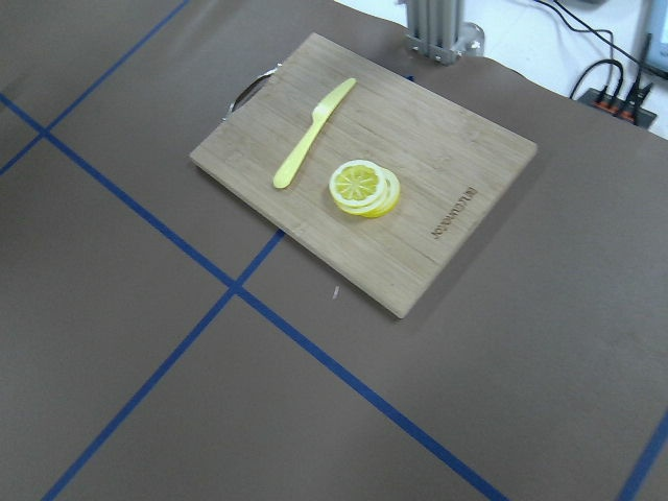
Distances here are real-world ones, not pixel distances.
The point at column 110, row 356 and the point at column 185, row 125 are 30.7 cm apart.
The point at column 256, row 471 and the point at column 210, row 150 are 36.7 cm apart.
The point at column 481, row 39 and the point at column 156, row 125 are 47.5 cm apart.
Between the point at column 185, row 125 and the point at column 256, row 471, the more distant from the lens is the point at column 185, row 125.
The camera sees the point at column 210, row 150 at a depth of 59.3 cm.
Between the point at column 110, row 356 and the point at column 156, row 125, the lens is nearest to the point at column 110, row 356.
